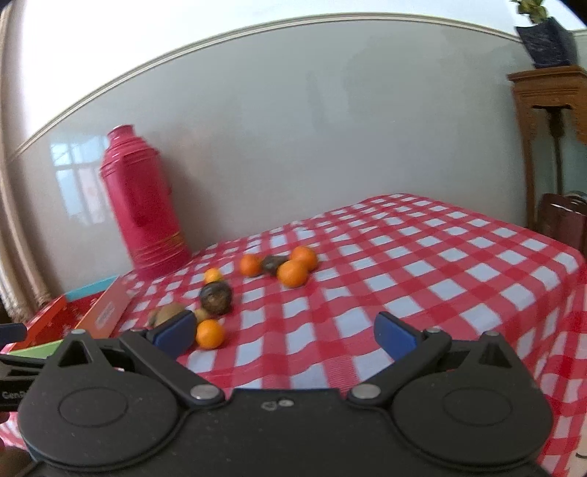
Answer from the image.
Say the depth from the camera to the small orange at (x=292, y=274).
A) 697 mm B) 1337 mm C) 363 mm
C
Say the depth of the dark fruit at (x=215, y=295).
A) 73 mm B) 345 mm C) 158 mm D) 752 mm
B
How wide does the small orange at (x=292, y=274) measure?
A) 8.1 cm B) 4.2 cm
B
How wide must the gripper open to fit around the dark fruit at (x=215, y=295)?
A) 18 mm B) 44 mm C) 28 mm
B
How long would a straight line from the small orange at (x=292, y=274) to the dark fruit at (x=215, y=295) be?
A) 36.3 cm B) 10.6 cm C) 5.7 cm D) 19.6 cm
B
